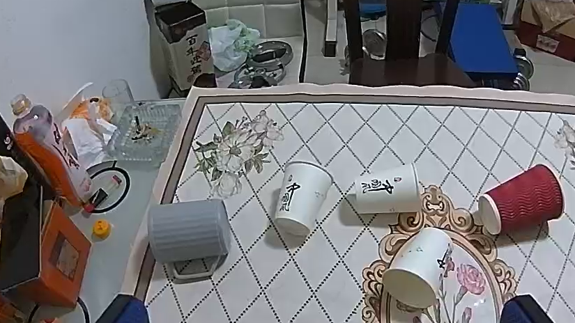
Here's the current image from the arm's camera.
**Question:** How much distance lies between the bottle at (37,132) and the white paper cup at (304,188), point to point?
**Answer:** 16.2 in

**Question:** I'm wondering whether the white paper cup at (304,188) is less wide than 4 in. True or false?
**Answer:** true

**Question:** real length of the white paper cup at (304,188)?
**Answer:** 4.0 in

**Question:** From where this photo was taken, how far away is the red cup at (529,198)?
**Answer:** 21.8 in

